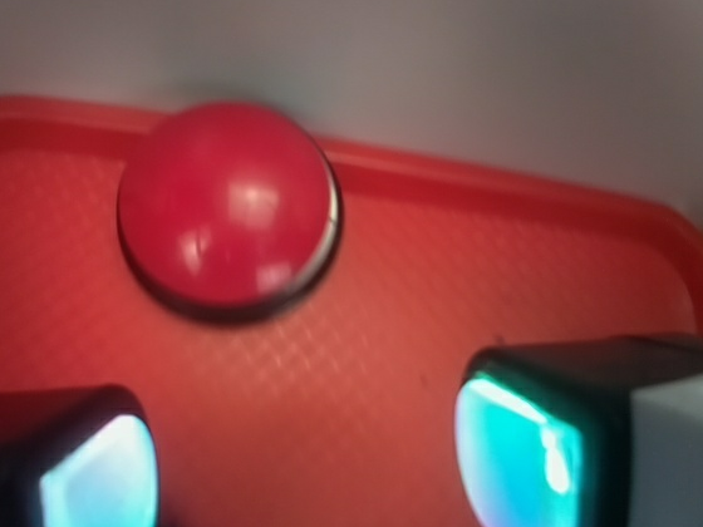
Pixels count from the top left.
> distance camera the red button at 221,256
12.8 cm.
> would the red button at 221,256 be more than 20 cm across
No.
